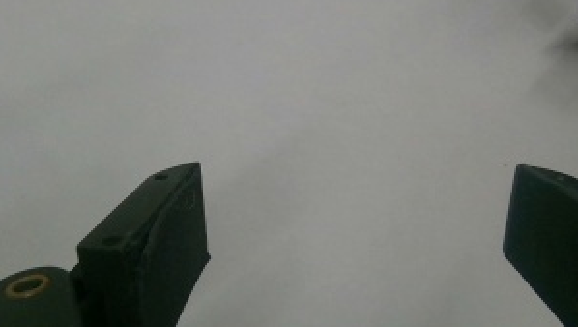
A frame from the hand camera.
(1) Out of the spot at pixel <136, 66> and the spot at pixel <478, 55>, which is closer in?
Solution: The spot at pixel <136, 66>.
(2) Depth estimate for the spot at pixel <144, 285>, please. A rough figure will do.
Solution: Approx. 7 cm.
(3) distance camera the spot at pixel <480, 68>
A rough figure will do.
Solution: Approx. 27 cm.
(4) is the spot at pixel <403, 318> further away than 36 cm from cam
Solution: No.
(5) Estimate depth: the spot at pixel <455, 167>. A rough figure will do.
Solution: Approx. 23 cm.
